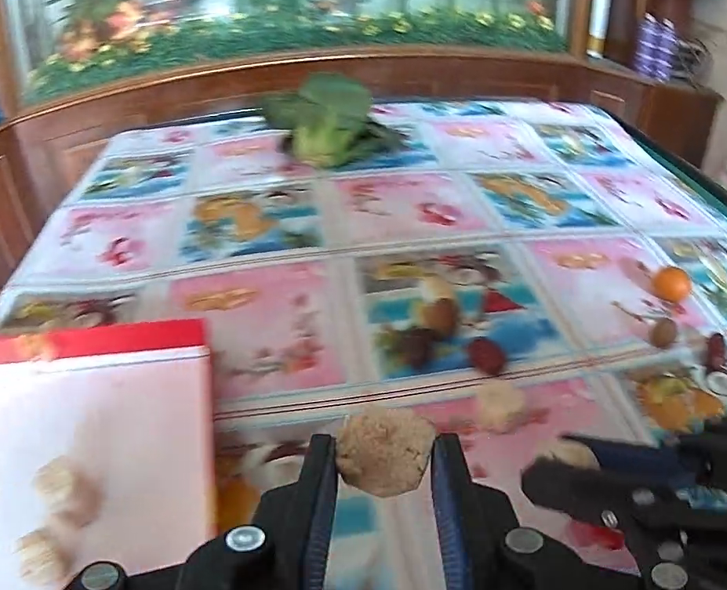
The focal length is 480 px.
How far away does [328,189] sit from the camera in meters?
0.47

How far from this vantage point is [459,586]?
0.231 feet

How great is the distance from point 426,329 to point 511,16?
4.680 feet

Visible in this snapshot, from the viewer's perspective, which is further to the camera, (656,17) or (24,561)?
(656,17)

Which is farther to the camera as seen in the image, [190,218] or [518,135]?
[518,135]

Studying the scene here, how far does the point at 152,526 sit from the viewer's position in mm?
194

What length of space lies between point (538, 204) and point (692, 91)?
4.651 feet

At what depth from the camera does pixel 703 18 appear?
4.150 ft

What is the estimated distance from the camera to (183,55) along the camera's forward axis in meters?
1.18

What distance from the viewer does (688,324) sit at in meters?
0.31

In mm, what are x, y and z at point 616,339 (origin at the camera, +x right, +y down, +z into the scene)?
(174, 29, 300)

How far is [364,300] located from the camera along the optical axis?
33.5 cm

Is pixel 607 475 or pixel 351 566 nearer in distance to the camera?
pixel 607 475

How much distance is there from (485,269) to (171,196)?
330 millimetres

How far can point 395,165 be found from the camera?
518 millimetres

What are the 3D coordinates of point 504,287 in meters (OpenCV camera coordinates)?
(0.103, -0.006, 0.344)

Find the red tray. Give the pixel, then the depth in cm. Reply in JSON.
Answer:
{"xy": [19, 347], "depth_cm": 25.3}

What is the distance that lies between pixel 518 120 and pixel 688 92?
1191 millimetres
